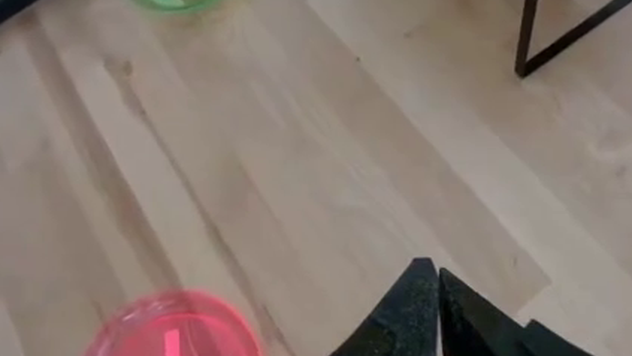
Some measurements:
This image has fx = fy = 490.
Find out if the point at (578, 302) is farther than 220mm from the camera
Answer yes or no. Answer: Yes
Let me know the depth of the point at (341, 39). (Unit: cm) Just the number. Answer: 46.1
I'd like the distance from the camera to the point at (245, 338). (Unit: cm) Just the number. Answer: 38.1
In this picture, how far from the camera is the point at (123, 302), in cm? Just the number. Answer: 42.4
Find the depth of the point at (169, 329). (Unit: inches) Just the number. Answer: 15.8
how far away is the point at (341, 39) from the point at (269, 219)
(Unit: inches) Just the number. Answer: 7.2
